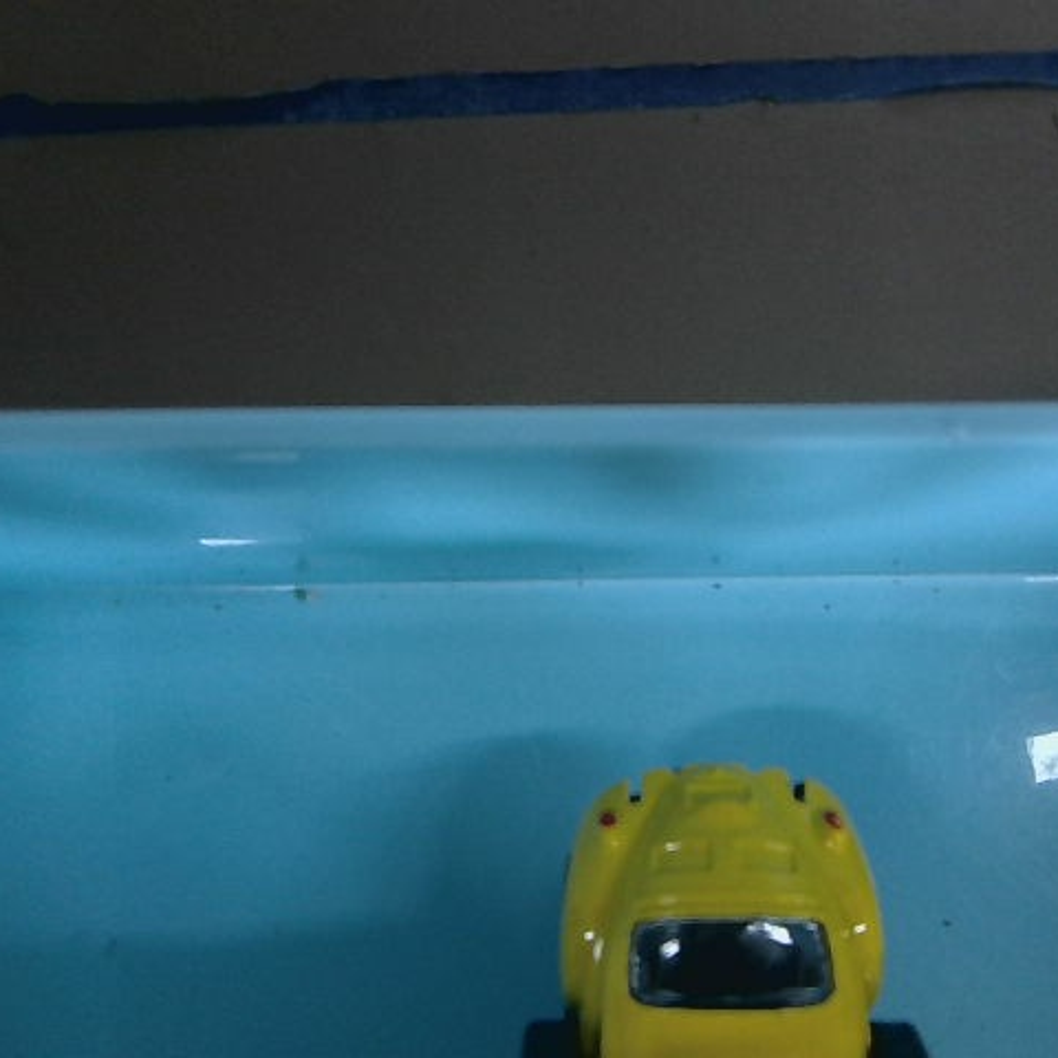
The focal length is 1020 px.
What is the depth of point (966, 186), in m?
0.218
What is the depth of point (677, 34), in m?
0.220
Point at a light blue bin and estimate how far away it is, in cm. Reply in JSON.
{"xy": [287, 684], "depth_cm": 19.8}
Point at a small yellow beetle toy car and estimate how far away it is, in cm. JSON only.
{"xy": [724, 926], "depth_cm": 13.5}
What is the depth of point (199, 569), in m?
0.189
